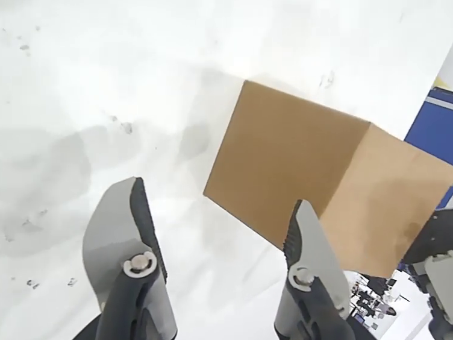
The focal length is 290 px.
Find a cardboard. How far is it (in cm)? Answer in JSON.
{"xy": [371, 188], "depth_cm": 15.5}
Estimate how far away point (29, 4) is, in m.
0.088
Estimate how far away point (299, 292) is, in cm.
8.3
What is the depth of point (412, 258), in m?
0.195
